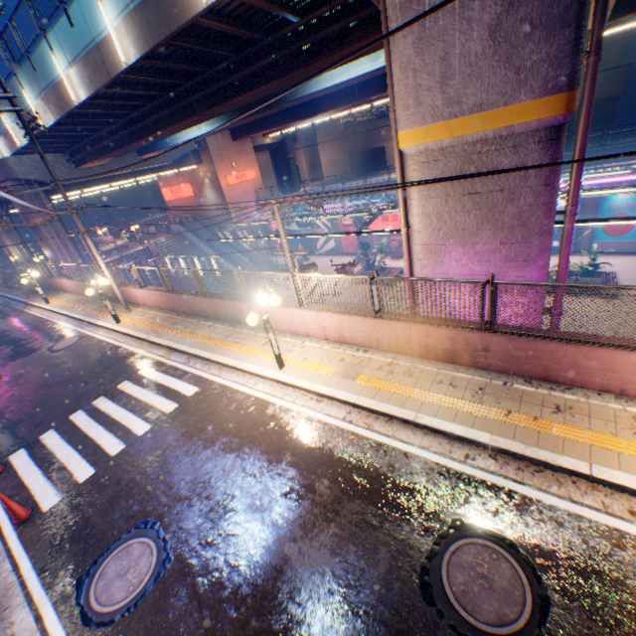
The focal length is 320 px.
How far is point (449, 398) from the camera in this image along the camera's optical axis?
675 cm

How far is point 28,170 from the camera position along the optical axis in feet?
75.6

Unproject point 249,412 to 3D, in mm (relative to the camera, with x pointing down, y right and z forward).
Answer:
(2399, -1721, 8039)

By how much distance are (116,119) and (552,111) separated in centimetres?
2236

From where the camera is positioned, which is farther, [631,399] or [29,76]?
[29,76]

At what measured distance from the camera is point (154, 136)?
61.4 ft

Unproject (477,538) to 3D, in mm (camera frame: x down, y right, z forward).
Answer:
(3212, 2328, 4641)

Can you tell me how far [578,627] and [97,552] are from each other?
7273 millimetres

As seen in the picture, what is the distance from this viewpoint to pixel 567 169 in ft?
72.2

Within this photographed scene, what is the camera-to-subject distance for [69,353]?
13891 mm

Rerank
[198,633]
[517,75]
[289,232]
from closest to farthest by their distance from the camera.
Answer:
[198,633] < [517,75] < [289,232]

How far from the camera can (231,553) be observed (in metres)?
5.20

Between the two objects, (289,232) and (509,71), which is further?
(289,232)

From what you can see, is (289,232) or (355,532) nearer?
(355,532)

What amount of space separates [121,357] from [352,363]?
9.42 m

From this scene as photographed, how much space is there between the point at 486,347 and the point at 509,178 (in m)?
3.55

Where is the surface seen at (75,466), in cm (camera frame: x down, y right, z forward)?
(361, -590, 772)

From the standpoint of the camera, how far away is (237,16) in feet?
34.1

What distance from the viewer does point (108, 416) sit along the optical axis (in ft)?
30.1

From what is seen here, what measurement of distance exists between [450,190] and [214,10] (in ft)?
31.3

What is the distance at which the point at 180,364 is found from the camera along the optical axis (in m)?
11.0

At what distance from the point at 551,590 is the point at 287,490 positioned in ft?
13.2

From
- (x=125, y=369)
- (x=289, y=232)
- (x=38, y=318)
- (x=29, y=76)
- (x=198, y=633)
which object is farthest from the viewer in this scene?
(x=289, y=232)
